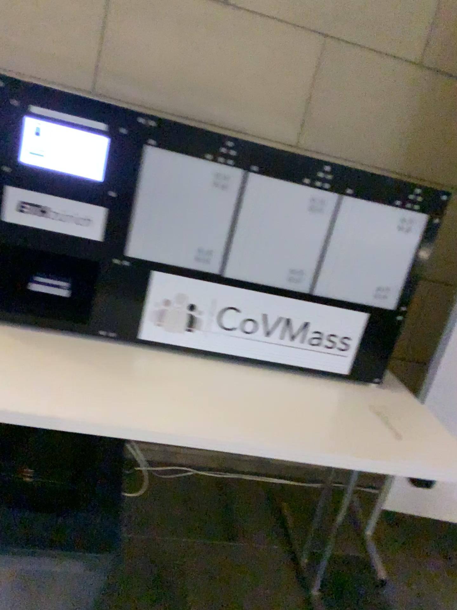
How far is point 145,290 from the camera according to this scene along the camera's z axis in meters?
1.15

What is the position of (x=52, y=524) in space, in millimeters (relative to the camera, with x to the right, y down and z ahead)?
(-384, 494, 1104)

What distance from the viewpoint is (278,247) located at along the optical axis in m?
1.17

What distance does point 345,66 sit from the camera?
186 cm

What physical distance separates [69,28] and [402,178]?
4.40ft

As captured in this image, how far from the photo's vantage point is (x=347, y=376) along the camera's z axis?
1.33 m

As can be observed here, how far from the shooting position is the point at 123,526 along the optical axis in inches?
45.7

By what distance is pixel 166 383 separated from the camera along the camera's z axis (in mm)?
1049

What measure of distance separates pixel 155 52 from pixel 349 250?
1071 mm

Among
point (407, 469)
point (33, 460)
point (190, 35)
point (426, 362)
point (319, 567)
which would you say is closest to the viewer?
point (407, 469)

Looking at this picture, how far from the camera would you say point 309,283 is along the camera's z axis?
1203 millimetres

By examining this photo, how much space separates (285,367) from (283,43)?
1208 millimetres

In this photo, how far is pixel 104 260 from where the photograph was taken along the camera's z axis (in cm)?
112

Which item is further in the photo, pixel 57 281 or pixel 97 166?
pixel 57 281

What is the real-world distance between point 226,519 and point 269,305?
931mm

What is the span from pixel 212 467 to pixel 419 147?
1.50m

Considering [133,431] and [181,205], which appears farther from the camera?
[181,205]

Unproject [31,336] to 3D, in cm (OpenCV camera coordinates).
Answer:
(-43, 8, 110)

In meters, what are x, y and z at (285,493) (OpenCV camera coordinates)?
(0.23, 0.76, 1.96)

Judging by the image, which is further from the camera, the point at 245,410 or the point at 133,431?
the point at 245,410

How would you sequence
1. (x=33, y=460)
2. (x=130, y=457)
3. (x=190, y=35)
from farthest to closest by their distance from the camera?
(x=130, y=457)
(x=190, y=35)
(x=33, y=460)

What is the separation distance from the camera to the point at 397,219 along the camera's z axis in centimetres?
119

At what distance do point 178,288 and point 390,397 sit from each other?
2.03 feet
